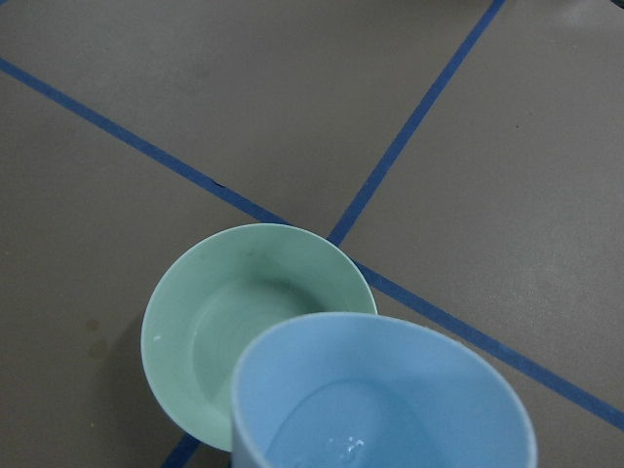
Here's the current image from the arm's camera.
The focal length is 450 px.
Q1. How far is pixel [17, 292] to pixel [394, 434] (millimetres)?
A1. about 253 mm

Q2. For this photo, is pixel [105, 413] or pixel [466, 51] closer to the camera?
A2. pixel [105, 413]

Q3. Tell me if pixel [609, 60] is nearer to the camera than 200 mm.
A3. no

